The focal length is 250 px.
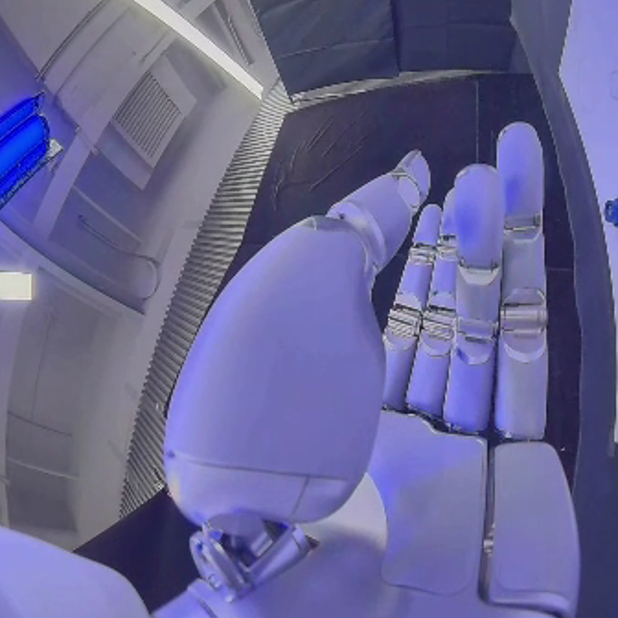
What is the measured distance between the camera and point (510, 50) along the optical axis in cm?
59.3

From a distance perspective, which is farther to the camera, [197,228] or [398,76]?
[197,228]

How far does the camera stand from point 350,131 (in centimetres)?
105.6

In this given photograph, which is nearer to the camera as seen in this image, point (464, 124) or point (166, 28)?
point (464, 124)

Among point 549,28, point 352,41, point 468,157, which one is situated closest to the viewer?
point 549,28

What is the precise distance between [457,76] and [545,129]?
0.474 m

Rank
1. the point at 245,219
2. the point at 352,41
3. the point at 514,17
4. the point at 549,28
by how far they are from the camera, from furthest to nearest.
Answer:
the point at 245,219 > the point at 352,41 > the point at 514,17 > the point at 549,28

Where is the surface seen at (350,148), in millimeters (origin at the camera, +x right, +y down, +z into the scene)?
(174, -581, 1023)

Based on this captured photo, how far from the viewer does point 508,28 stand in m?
0.527

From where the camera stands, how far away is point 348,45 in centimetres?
93.4

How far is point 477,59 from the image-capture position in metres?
0.713

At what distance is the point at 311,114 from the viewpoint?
127.9 centimetres

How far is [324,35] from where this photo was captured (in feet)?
3.073

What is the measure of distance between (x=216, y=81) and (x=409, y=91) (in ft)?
6.011

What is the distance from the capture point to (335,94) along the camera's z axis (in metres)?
1.218

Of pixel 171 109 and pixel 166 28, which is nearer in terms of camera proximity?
pixel 166 28

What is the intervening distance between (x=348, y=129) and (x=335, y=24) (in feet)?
1.436

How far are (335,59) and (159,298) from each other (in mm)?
1536

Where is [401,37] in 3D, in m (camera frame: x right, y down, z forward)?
(0.388, -0.993, 0.810)

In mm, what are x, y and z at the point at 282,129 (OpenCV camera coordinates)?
(-195, -882, 1403)

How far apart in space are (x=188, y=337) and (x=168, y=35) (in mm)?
1605

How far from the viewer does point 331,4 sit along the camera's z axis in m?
0.788

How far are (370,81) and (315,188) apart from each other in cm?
61.2
